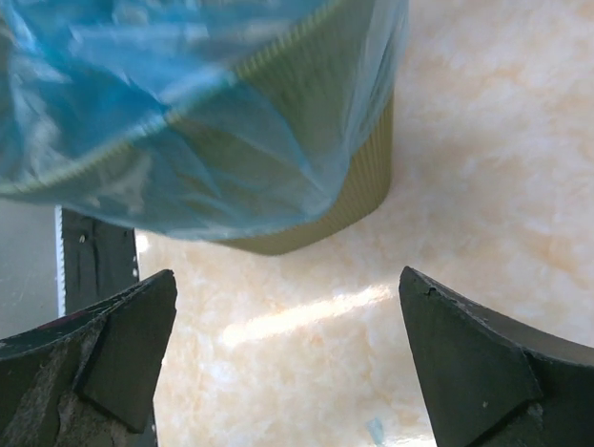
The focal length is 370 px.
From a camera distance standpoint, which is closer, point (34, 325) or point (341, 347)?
point (341, 347)

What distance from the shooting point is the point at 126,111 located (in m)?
0.148

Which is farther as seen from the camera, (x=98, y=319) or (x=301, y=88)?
(x=301, y=88)

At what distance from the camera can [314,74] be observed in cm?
13.8

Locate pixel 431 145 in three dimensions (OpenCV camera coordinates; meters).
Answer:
(0.148, -0.085, 0.409)

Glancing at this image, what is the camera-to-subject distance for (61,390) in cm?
7.3

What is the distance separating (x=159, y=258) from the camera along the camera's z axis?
0.478 metres

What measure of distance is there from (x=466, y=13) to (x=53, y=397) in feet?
1.710

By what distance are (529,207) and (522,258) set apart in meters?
0.051

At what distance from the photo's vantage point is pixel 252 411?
396 mm

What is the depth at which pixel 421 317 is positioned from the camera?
124 mm

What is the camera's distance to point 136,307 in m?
0.108

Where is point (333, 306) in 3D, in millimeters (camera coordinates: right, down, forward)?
(39, 88, 398)

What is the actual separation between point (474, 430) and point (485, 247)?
12.42 inches

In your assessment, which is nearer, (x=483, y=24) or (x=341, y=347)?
(x=341, y=347)

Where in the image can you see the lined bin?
[346, 185]

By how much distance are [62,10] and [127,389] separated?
0.608 feet

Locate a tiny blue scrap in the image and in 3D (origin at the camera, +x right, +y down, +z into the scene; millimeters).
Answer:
(375, 433), at (76, 202, 356)

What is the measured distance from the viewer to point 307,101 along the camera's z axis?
0.478ft
